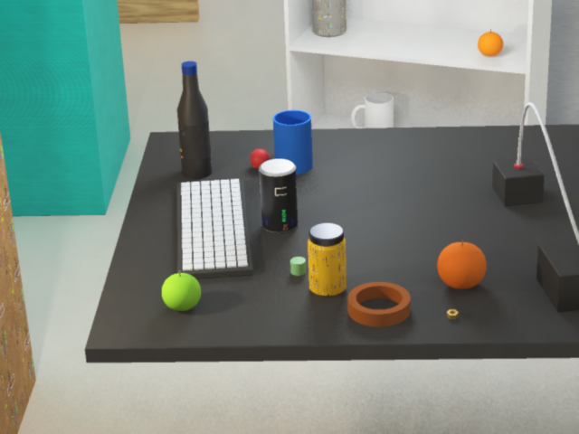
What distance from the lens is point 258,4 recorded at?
18.421 feet

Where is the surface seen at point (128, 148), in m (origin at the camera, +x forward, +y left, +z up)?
(4.423, 0.508, 0.216)

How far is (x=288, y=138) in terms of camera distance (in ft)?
8.922

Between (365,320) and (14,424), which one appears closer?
(365,320)

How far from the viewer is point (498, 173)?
2613 mm

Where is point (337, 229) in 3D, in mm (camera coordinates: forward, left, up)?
(2310, -80, -20)

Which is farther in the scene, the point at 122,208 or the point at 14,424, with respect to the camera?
the point at 122,208

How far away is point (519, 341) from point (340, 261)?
12.71 inches

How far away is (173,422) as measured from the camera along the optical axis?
311.5cm

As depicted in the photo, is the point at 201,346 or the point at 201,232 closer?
the point at 201,346

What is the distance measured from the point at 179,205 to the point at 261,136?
1.203ft

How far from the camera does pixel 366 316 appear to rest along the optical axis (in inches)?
88.33

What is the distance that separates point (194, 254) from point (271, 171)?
0.205 meters

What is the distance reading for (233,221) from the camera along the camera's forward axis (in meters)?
2.559

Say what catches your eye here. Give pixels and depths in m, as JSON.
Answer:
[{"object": "bottle", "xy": [194, 127], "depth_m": 2.700}, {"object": "mug", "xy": [293, 138], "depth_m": 2.718}]

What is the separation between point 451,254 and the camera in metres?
2.309

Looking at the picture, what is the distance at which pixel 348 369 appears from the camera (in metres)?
3.277

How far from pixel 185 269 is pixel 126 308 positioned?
0.136 meters
